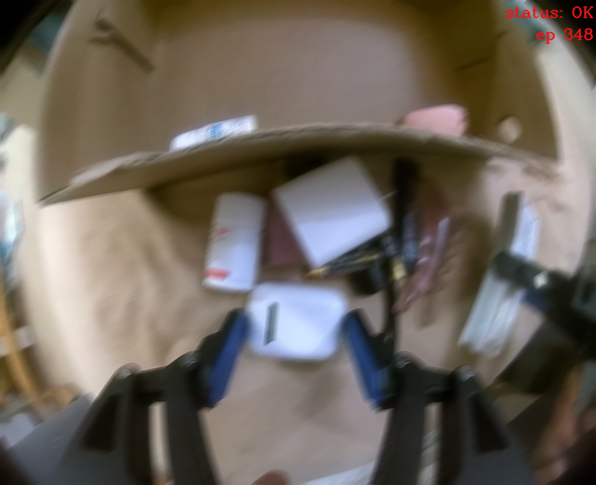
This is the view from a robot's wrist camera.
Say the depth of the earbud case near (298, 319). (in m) 0.112 m.
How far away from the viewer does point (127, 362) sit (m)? 0.125 m.
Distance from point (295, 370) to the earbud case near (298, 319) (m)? 0.049 m.
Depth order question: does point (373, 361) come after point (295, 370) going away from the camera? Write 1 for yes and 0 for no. 0
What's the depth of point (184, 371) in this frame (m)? 0.064 m.
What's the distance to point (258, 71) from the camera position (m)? 0.126 m.
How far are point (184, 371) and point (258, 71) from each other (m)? 0.182 m.
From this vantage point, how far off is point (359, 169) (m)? 0.108 m.
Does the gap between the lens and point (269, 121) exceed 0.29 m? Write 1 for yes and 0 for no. 0
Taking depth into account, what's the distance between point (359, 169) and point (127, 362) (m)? 0.203 m.
